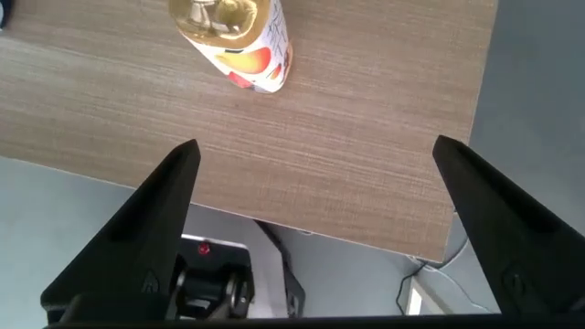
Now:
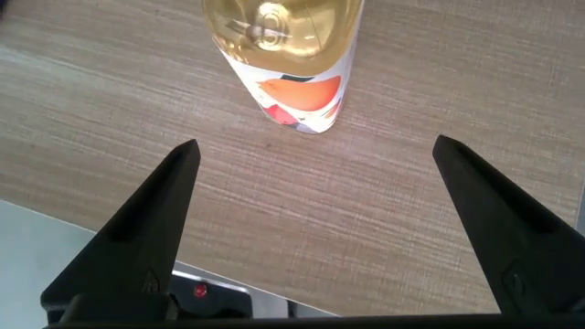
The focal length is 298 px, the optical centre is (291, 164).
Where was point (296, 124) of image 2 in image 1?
[253, 86]
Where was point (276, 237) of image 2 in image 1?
[247, 174]
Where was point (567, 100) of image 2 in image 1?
[463, 55]
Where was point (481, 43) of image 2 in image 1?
[397, 13]
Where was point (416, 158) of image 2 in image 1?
[349, 107]
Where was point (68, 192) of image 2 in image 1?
[85, 153]
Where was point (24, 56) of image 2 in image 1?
[35, 47]
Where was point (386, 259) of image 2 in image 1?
[329, 184]
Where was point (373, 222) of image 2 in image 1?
[318, 158]
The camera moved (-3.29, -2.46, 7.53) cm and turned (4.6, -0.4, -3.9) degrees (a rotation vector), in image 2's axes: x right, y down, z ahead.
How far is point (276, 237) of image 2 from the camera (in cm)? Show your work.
In image 1: (247, 174)
Lens distortion: small
With the camera's turn undone = (247, 174) rotated by (-4.6, 0.4, 3.9) degrees = (247, 195)
Disparity in y = 195 - 237 = -42 px
Pixels from centre = 195 - 164 = 31 px
Depth = (focal length * move down - pixels from centre * move ahead) / disparity = (298 * (-2.46) - 31 * 7.53) / (-42) = (-733.08 - 233.43) / (-42) = -966.51 / (-42) = 23.0 cm
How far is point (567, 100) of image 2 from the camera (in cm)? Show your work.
In image 1: (463, 55)
Lens distortion: small
With the camera's turn undone = (463, 55) rotated by (-4.6, 0.4, 3.9) degrees = (468, 93)
Disparity in x = 468 - 567 = -99 px
Pixels from centre = 468 - 291 = 177 px
Depth = (focal length * move right - pixels from centre * move ahead) / disparity = (298 * (-3.29) - 177 * 7.53) / (-99) = (-980.42 - 1332.81) / (-99) = -2313.23 / (-99) = 23.4 cm
